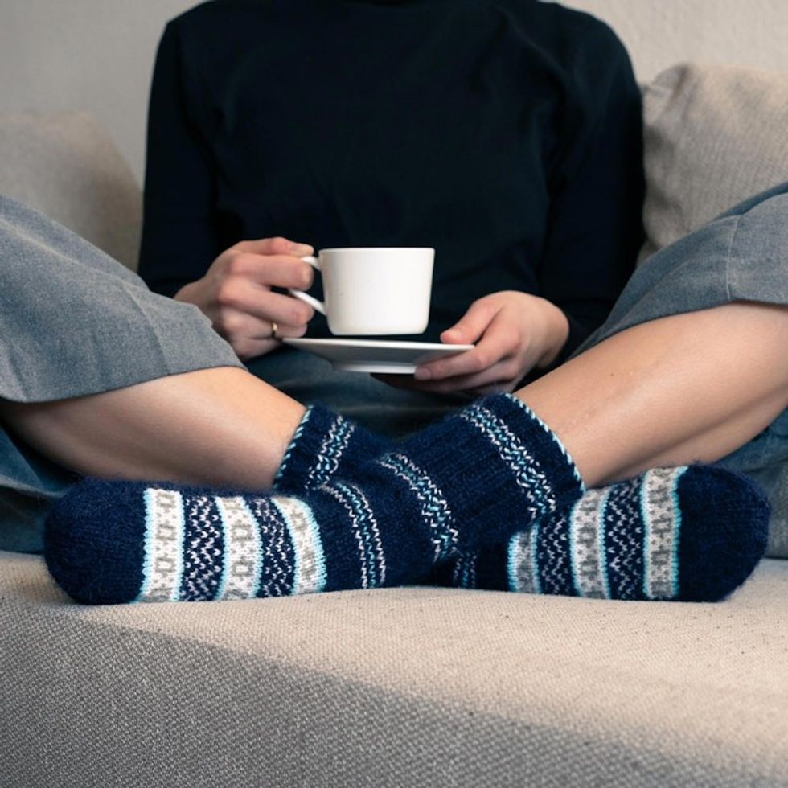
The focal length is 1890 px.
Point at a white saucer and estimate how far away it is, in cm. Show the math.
Pixel: (377, 353)
Edges: (282, 340), (472, 348)
Span in the image = √((472 − 282)² + (348 − 340)²) = 190 px
Physical span ≈ 13.4 cm
Distance from the camera = focal length × physical span ÷ span in the image = 1890 × 13.4 ÷ 190 = 133.3 cm
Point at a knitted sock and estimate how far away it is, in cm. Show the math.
Pixel: (318, 523)
Edges: (52, 568), (575, 471)
Span in the image = √((575 − 52)² + (568 − 471)²) = 532 px
Physical span ≈ 34.3 cm
Distance from the camera = focal length × physical span ÷ span in the image = 1890 × 34.3 ÷ 532 = 121.9 cm
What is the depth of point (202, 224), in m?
1.738
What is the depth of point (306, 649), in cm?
105.9
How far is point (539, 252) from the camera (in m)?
1.715
